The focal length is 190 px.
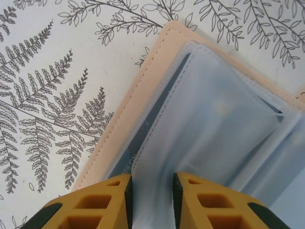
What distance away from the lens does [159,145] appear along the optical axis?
9.1 cm

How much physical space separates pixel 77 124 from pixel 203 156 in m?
0.069

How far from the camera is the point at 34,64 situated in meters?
0.102

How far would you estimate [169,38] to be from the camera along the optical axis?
0.304ft

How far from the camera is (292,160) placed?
0.089 metres

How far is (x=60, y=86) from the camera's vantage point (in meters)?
0.102

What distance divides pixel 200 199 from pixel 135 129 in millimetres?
44

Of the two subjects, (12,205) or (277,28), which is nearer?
(277,28)

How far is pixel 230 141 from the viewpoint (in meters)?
0.089

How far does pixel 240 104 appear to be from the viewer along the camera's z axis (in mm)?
86

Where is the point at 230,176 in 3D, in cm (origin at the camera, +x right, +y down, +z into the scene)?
(3.8, 3.1, 9.3)

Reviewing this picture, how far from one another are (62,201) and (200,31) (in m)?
0.093

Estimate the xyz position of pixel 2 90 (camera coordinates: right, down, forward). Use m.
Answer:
(-0.086, -0.013, 0.106)

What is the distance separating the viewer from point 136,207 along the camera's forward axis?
95 millimetres

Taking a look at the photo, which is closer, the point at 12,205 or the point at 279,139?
the point at 279,139

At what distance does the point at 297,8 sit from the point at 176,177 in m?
0.095
